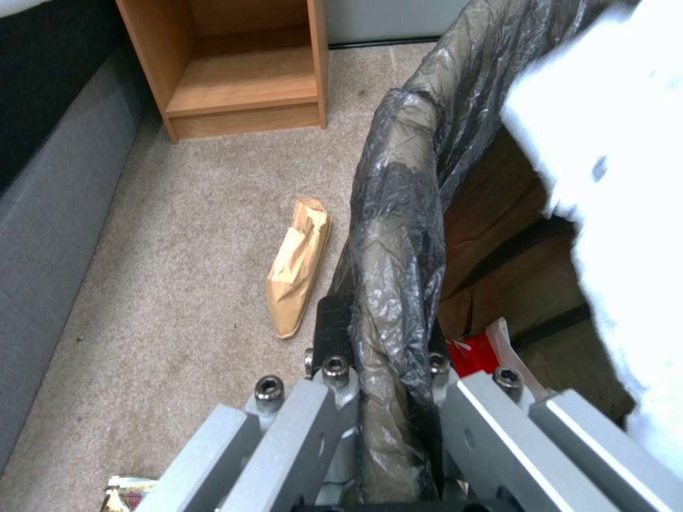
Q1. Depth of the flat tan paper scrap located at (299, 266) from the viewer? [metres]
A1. Approx. 0.545 m.

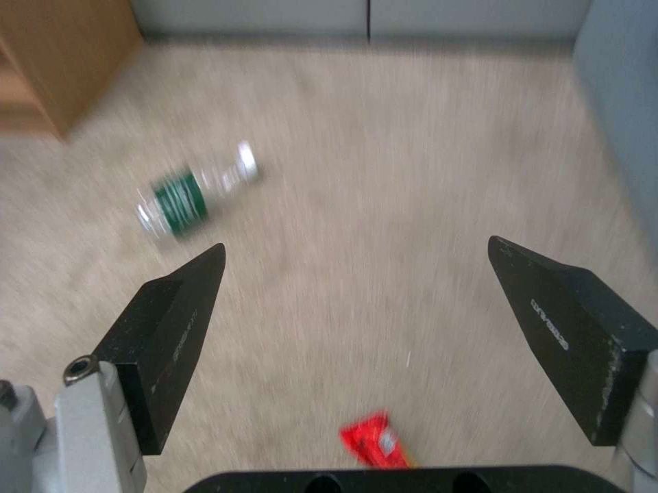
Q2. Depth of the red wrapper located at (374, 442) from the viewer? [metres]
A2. Approx. 0.324 m.

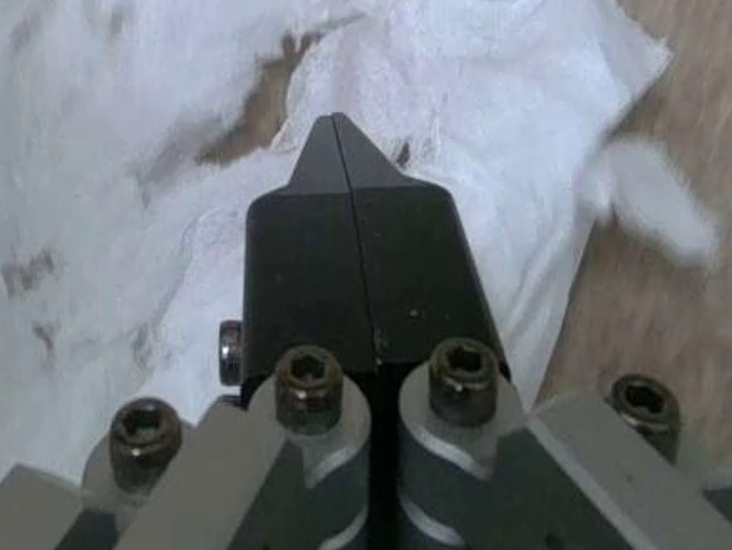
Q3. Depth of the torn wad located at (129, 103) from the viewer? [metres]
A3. Approx. 0.133 m.

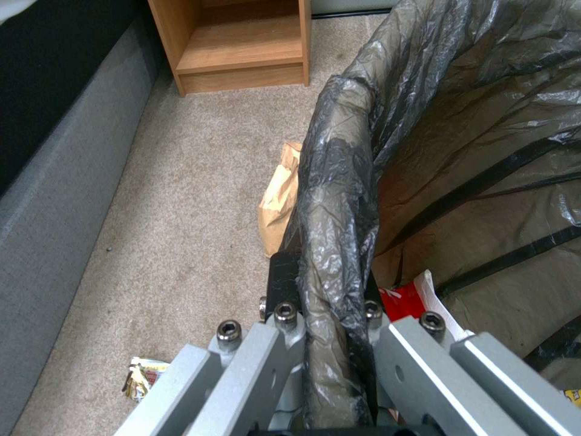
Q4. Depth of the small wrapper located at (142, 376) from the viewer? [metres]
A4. Approx. 0.436 m.

